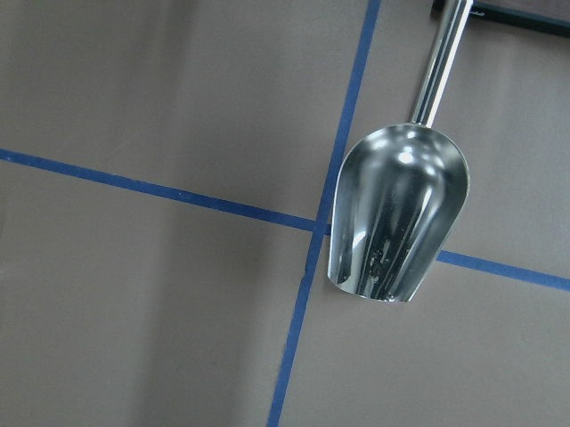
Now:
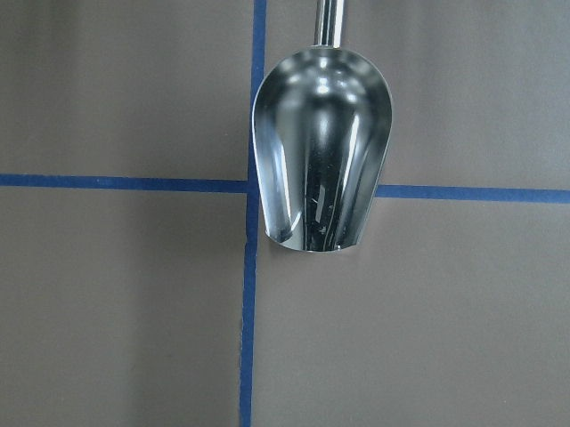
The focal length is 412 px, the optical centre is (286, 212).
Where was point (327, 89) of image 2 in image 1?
[411, 159]
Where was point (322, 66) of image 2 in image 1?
[411, 138]
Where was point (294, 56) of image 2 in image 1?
[389, 127]
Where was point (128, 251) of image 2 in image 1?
[195, 262]
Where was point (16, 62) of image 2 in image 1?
[124, 70]
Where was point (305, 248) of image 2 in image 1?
[358, 293]
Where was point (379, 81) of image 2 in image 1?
[461, 164]
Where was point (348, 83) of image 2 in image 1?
[430, 157]
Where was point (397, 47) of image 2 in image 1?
[477, 127]
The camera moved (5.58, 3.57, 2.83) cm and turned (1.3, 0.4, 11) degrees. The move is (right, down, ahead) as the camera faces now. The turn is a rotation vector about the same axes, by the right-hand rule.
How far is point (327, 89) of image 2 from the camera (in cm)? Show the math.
In image 1: (411, 159)
Lens distortion: small
Without the rotation = (411, 159) rotated by (-1.3, -0.4, -11) degrees = (396, 146)
Shift in x = 396 − 327 = 69 px
Pixels from centre = 396 − 286 = 110 px
Depth = (focal length × move right − pixels from centre × move ahead) ÷ shift = (412 × 5.58 − 110 × 2.83) ÷ 69 = (2298.96 − 311.3) ÷ 69 = 1987.66 ÷ 69 = 28.8 cm
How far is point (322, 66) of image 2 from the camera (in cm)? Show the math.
In image 1: (411, 138)
Lens distortion: small
Without the rotation = (411, 138) rotated by (-1.3, -0.4, -11) degrees = (392, 126)
Shift in x = 392 − 322 = 70 px
Pixels from centre = 392 − 286 = 106 px
Depth = (focal length × move right − pixels from centre × move ahead) ÷ shift = (412 × 5.58 − 106 × 2.83) ÷ 70 = (2298.96 − 299.98) ÷ 70 = 1998.98 ÷ 70 = 28.6 cm
